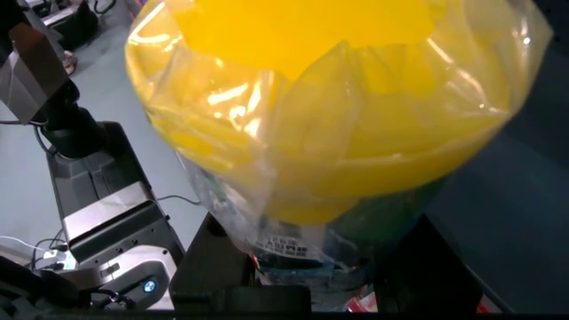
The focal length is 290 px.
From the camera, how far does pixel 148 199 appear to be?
0.485 meters

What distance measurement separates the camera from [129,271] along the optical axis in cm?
43.2

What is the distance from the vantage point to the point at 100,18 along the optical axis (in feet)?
8.694

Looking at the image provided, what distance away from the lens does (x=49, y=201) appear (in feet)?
4.908

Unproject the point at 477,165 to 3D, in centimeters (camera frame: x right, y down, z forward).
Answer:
(17.9, 0.4, 26.7)

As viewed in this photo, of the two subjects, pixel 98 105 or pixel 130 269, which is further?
pixel 98 105

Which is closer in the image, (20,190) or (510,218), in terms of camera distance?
(510,218)

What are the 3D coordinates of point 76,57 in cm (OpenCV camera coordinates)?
(-166.7, -84.9, 237.9)

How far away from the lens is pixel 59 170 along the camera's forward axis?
0.530 meters

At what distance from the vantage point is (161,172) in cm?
152.6

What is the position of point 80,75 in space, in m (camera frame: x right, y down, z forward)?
(-1.528, -0.656, 2.219)

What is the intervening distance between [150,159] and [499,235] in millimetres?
1626

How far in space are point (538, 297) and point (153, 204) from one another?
1.569 feet

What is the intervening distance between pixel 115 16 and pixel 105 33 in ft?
0.779

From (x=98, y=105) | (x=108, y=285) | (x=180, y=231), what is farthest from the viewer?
(x=98, y=105)

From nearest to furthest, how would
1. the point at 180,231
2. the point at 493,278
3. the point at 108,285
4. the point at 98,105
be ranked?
1. the point at 493,278
2. the point at 108,285
3. the point at 180,231
4. the point at 98,105

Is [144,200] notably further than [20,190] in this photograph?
No

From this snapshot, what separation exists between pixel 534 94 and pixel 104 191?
61.5 cm

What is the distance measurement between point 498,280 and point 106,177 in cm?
56.5

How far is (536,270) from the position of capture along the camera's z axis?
8.30 inches

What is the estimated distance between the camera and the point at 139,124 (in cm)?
178.2

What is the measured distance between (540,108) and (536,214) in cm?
12.8

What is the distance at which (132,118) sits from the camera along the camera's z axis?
1820mm
